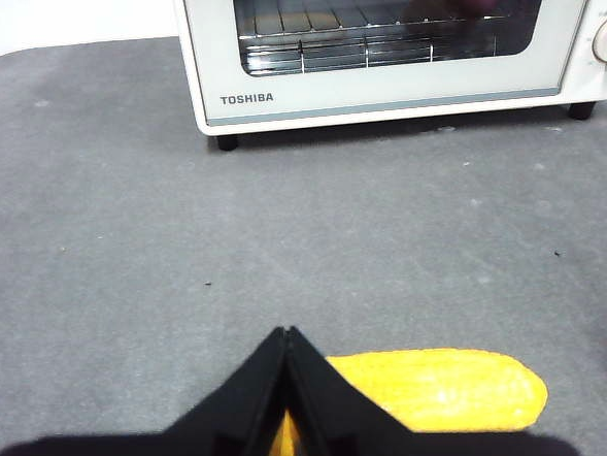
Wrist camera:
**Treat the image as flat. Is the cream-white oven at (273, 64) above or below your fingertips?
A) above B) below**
A)

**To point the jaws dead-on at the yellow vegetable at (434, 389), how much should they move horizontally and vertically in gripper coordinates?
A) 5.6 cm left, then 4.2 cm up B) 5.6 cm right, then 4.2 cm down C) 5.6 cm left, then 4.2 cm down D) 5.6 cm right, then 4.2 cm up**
B)

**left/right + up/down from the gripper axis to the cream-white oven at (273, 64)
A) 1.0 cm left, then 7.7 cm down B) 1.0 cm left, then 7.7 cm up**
B)

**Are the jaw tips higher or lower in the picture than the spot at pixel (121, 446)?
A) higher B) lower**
A)

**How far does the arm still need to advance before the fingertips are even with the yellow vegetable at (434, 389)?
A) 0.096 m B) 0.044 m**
B)

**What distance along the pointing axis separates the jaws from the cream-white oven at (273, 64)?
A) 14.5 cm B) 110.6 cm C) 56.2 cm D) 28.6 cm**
D)

